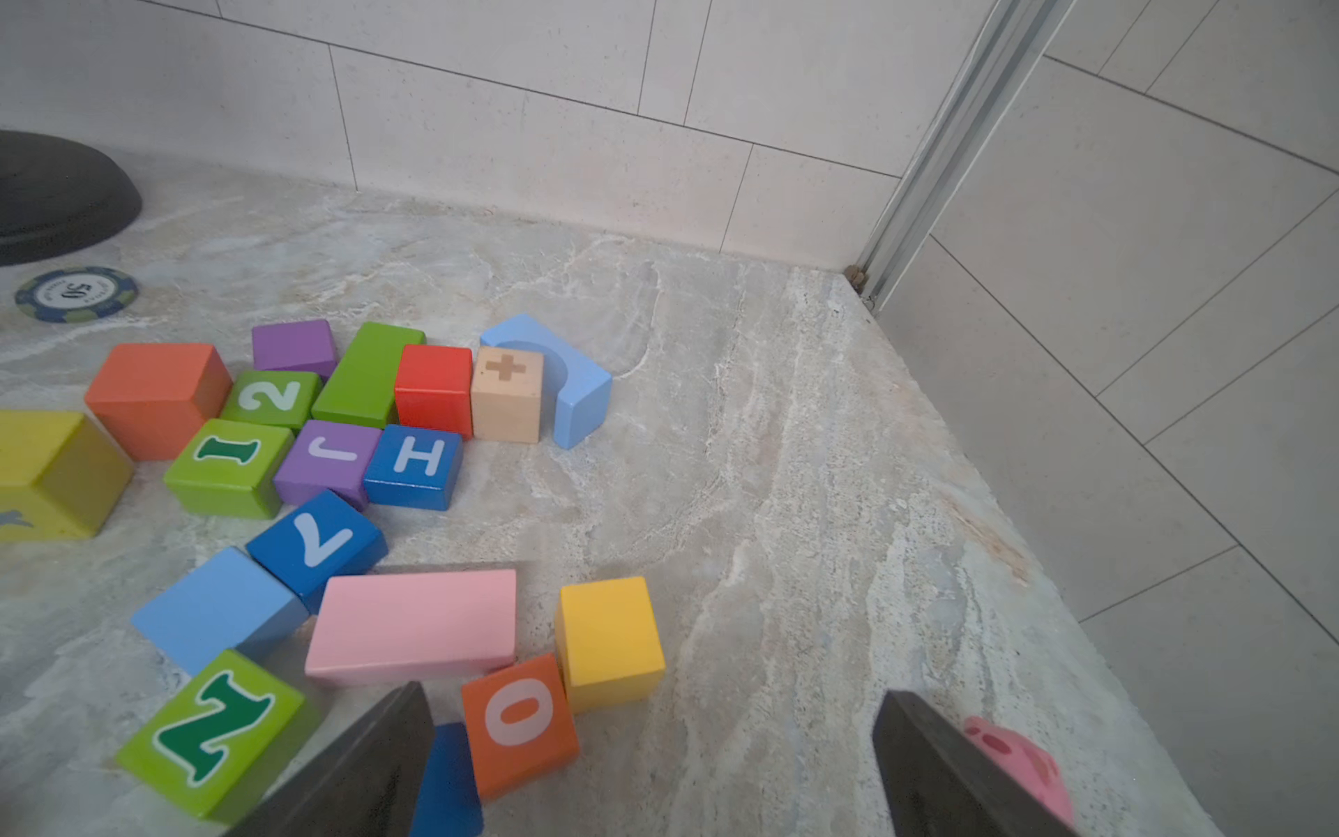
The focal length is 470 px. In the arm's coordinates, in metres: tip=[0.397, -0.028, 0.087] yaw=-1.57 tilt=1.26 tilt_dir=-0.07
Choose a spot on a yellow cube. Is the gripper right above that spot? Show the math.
Yellow cube: at (611, 655)
Going straight down, the gripper lands at: (602, 799)
Error right in the picture: about -0.003 m
Error up in the picture: about 0.029 m
Picture right, in the arm's axes = (cos(yaw), sin(yaw)) = (cos(-1.57), sin(-1.57)) = (0.001, -1.000)
Picture up, in the arm's axes = (-sin(yaw), cos(yaw)) = (1.000, 0.001)
Move = error right * picture right + error up * picture up = -0.003 * (0.001, -1.000) + 0.029 * (1.000, 0.001) = (0.029, 0.003) m
Target = tip + move = (0.397, -0.028) + (0.029, 0.003) = (0.426, -0.025) m
Length of the move = sqrt(0.029^2 + 0.003^2) = 0.029 m
Lined up (within 0.02 m)? 0.029 >= 0.02, so no
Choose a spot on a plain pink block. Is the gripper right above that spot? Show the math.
Plain pink block: at (402, 626)
Going straight down, the gripper lands at: (602, 799)
Error right in the picture: about -0.070 m
Error up in the picture: about 0.037 m
Picture right, in the arm's axes = (cos(yaw), sin(yaw)) = (cos(-1.57), sin(-1.57)) = (0.001, -1.000)
Picture up, in the arm's axes = (-sin(yaw), cos(yaw)) = (1.000, 0.001)
Move = error right * picture right + error up * picture up = -0.070 * (0.001, -1.000) + 0.037 * (1.000, 0.001) = (0.037, 0.070) m
Target = tip + move = (0.397, -0.028) + (0.037, 0.070) = (0.434, 0.042) m
Length of the move = sqrt(0.037^2 + 0.070^2) = 0.079 m
Lined up (within 0.02 m)? 0.079 >= 0.02, so no
